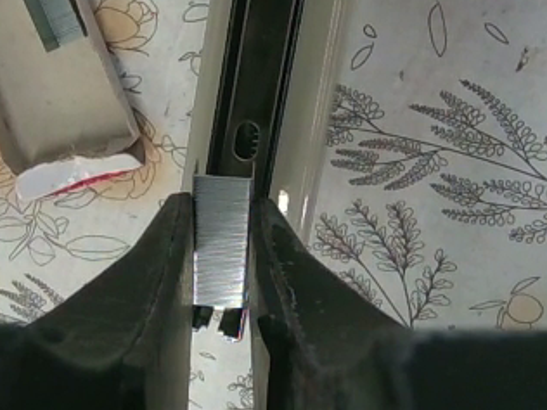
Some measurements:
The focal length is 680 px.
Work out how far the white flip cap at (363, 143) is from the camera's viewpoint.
Not visible.
